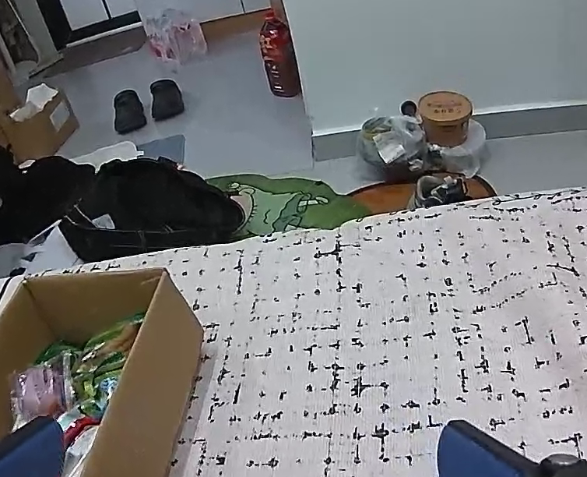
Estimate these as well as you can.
Input: What's the z-distance of the spot at (293,213) from the camera?
Output: Around 1.41 m.
Input: Depth ordering question: the spot at (206,139) in front of the spot at (433,128) relative to the camera?
Output: No.
Input: What's the z-distance of the spot at (342,392) from the camera?
Output: Around 0.44 m.
Input: Which sits in front relative to the camera, the spot at (88,200) or the spot at (17,198)?
Output: The spot at (88,200).
Input: How far off is the spot at (511,380) from whoever took this picture?
Output: Around 0.41 m.
Input: Tell me the distance between the spot at (342,392) and the spot at (433,128).
Output: Around 1.04 m.
Input: How distant is the spot at (206,139) from the spot at (88,200)?
Output: Around 0.66 m.
